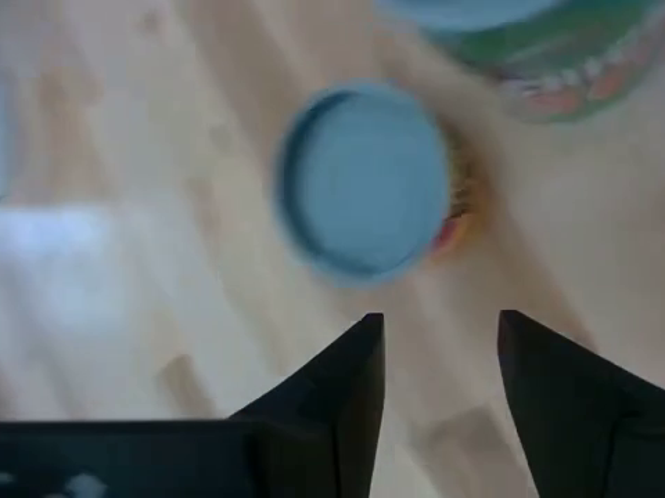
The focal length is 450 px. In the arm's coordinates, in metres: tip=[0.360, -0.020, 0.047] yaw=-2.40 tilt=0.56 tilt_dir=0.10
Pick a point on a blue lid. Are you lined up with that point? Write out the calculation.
Blue lid: pixel (362, 180)
Going straight down, the gripper lands at: (499, 303)
Error right in the image: about -0.039 m
Error up in the image: about 0.042 m
Image right, in the arm's axes = (cos(yaw), sin(yaw)) = (cos(-2.40), sin(-2.40)) = (-0.737, -0.675)
Image up, in the arm's axes = (-sin(yaw), cos(yaw)) = (0.675, -0.737)
Move = error right * image right + error up * image up = -0.039 * (-0.737, -0.675) + 0.042 * (0.675, -0.737) = (0.057, -0.005) m
Goal = tip + move = (0.360, -0.020) + (0.057, -0.005) = (0.417, -0.025) m
Distance to move = sqrt(0.057^2 + (-0.005)^2) = 0.057 m
Lined up (within 0.02 m)? 0.057 >= 0.02, so no
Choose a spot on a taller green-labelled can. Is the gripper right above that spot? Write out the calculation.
Taller green-labelled can: pixel (563, 53)
Going straight down, the gripper lands at: (499, 303)
Error right in the image: about 0.029 m
Error up in the image: about 0.057 m
Image right, in the arm's axes = (cos(yaw), sin(yaw)) = (cos(-2.40), sin(-2.40)) = (-0.737, -0.675)
Image up, in the arm's axes = (-sin(yaw), cos(yaw)) = (0.675, -0.737)
Move = error right * image right + error up * image up = 0.029 * (-0.737, -0.675) + 0.057 * (0.675, -0.737) = (0.017, -0.062) m
Goal = tip + move = (0.360, -0.020) + (0.017, -0.062) = (0.377, -0.082) m
Distance to move = sqrt(0.017^2 + (-0.062)^2) = 0.064 m
Lined up (within 0.02 m)? 0.064 >= 0.02, so no
